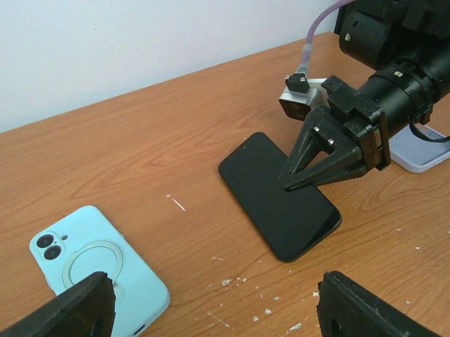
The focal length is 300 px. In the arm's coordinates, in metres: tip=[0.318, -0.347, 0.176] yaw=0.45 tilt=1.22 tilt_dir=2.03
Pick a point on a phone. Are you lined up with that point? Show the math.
Phone: at (292, 219)
Where the gripper would land, going straight down: below the image
Gap right in the image ≈ 0.071 m
Gap up in the image ≈ 0.136 m
Image right, in the arm's axes = (cos(yaw), sin(yaw)) = (cos(0.45), sin(0.45)) = (0.900, 0.435)
Image up, in the arm's axes = (-sin(yaw), cos(yaw)) = (-0.435, 0.900)
Move = gap right × image right + gap up × image up = 0.071 × (0.900, 0.435) + 0.136 × (-0.435, 0.900) = (0.005, 0.153) m
New position = tip + move = (0.318, -0.347) + (0.005, 0.153) = (0.323, -0.194) m
Distance to move = √(0.005² + 0.153²) = 0.153 m
Lined up (within 0.02 m)? 0.153 ≥ 0.02, so no
